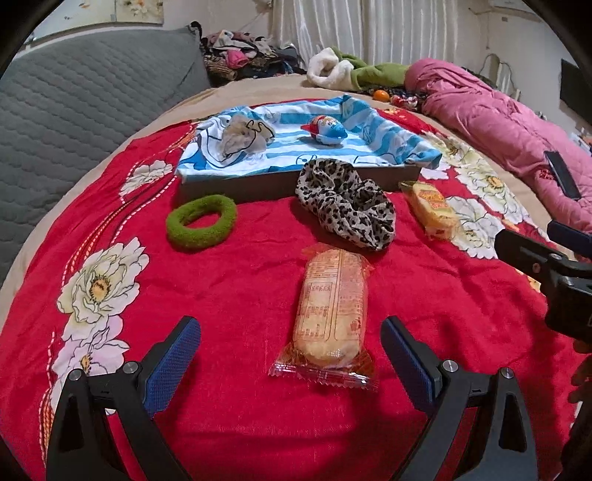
Along the optical axis, what's the offset from the yellow wrapped snack cake at x=431, y=209 to the blue-and-white striped cartoon cloth at x=385, y=148, in inches?
=> Something like 4.3 inches.
Pixel x=214, y=120 — depth, in inches?
=> I'd estimate 13.7 inches.
How much farther away does pixel x=111, y=217 sit than pixel x=232, y=366, in inches?
=> Depth difference is 4.2 inches.
How far is the yellow wrapped snack cake at x=431, y=209 to the blue-and-white striped cartoon cloth at x=385, y=148, in inches?
=> Around 6.4 inches.
Which of pixel x=479, y=265 and the crumpled sheer beige scrunchie at x=242, y=137 is the camera farther from?
=> The crumpled sheer beige scrunchie at x=242, y=137 lies farther out.
the red flowered blanket at x=229, y=296 or pixel x=342, y=195 nearer to camera
=> The red flowered blanket at x=229, y=296, it seems.
